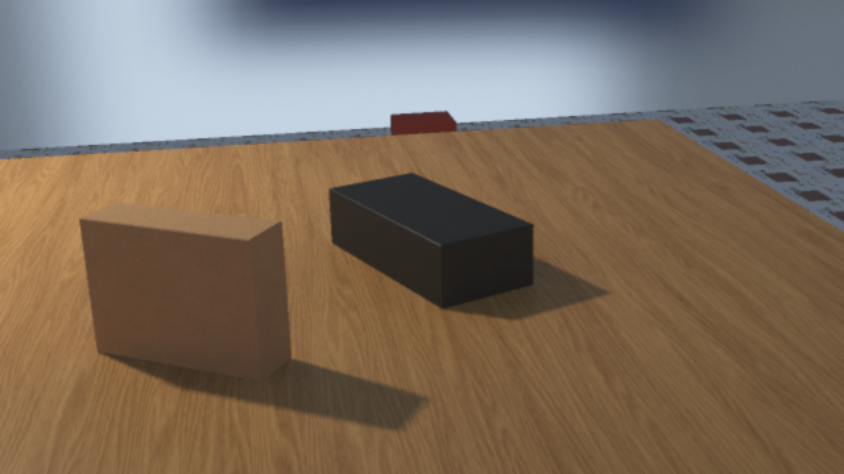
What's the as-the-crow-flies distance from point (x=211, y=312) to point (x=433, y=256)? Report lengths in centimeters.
~19.2 cm
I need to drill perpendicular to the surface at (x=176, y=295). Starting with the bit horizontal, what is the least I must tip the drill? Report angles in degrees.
~0 deg
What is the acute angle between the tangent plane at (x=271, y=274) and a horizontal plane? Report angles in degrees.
~90 deg
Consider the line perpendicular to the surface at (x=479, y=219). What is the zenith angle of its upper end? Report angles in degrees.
~0 deg
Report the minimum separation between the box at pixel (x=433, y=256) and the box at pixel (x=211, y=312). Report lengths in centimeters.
~13.7 cm
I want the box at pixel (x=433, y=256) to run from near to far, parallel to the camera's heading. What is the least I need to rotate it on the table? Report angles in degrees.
~31 deg
